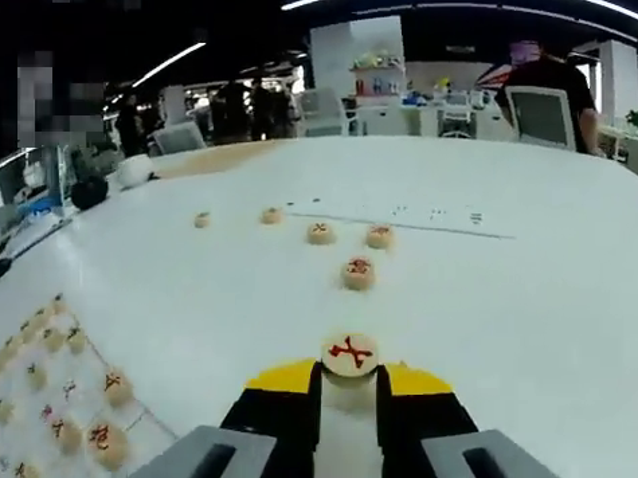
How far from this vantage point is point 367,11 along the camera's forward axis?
375.3cm

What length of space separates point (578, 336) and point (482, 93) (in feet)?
17.441

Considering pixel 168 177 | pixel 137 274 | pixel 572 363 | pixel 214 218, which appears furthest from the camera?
pixel 168 177

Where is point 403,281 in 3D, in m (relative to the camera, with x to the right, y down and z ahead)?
(0.063, 0.032, 0.206)

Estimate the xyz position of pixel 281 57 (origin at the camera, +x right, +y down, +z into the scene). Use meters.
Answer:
(-0.746, -3.219, 4.292)

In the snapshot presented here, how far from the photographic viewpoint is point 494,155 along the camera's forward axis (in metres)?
0.518

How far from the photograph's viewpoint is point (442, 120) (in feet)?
12.524

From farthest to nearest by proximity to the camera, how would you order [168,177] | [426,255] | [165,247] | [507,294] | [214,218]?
1. [168,177]
2. [214,218]
3. [165,247]
4. [426,255]
5. [507,294]

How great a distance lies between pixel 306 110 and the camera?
8.298 ft

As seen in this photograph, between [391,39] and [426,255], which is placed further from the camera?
[391,39]

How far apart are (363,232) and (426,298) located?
11.3 cm

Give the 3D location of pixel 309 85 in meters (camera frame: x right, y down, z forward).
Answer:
(-0.215, -2.675, 4.453)

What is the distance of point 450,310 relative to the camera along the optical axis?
16.9 centimetres

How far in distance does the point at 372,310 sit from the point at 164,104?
5.784m

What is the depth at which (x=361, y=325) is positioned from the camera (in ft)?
0.567

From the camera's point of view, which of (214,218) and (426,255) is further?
(214,218)

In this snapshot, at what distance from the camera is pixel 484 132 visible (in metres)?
2.286

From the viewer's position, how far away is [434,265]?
21.6 centimetres

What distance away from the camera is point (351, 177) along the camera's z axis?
0.457m

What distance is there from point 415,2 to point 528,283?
17.415 feet

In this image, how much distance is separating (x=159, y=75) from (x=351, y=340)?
6.075 m

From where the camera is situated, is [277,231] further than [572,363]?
Yes

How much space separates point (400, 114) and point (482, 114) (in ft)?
2.915
